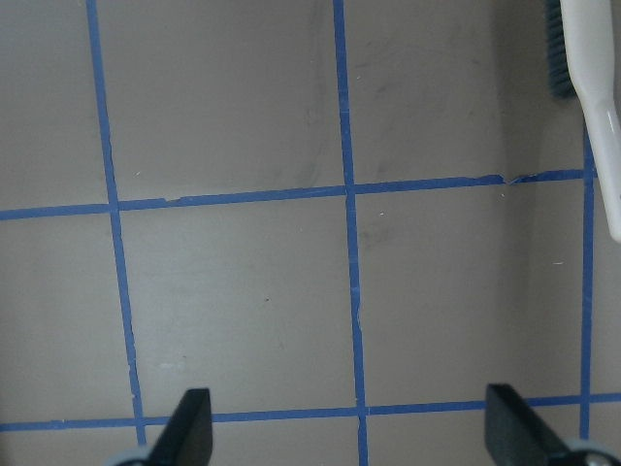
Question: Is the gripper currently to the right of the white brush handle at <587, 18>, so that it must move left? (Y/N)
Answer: N.

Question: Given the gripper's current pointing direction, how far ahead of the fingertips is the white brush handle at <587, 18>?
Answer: 9.2 in.

